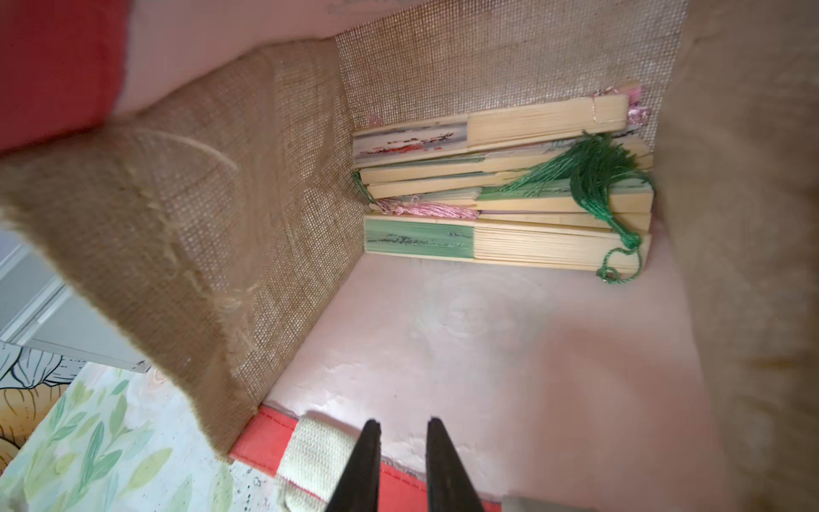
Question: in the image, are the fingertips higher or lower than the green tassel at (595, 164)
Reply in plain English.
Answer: In the image, the fingertips appear lower than the green tassel at (595, 164).

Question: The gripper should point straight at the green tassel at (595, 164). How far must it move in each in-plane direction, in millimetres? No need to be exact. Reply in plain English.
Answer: Needs 119mm right and 61mm up to point at the green tassel at (595, 164).

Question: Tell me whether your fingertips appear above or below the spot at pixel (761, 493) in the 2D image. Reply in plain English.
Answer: In the 2D image, the fingertips are above the spot at pixel (761, 493).

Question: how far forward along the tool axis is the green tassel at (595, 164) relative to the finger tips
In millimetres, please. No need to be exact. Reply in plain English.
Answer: The green tassel at (595, 164) is 125mm ahead.

